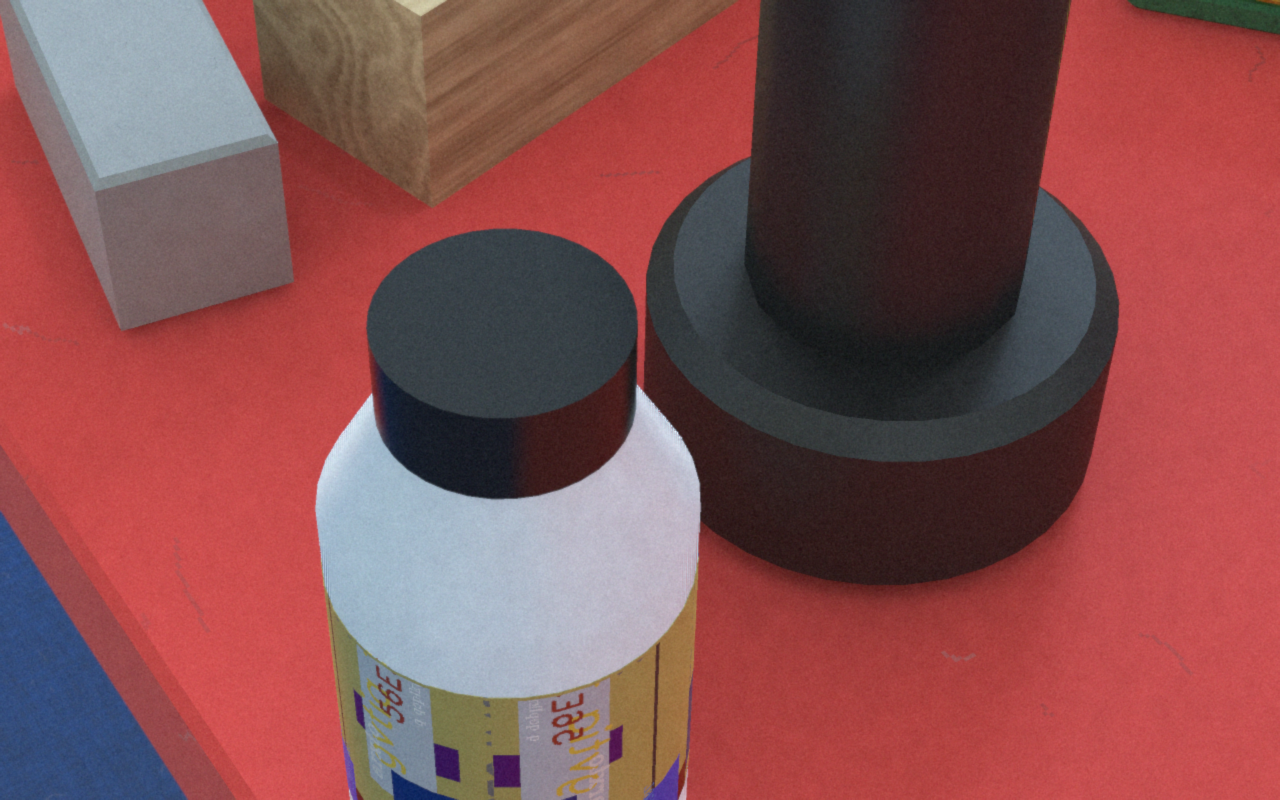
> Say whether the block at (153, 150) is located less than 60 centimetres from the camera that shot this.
Yes.
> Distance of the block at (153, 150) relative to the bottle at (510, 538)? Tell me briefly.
Straight line: 14.0 centimetres.
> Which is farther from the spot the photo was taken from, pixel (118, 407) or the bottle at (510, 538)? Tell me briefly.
Pixel (118, 407) sits farther back.
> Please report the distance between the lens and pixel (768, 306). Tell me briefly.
Roughly 36.1 centimetres.
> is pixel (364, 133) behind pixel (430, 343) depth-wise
Yes.
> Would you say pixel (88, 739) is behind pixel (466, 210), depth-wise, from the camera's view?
Yes.
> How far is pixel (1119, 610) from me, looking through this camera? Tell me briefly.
About 37.0 centimetres.
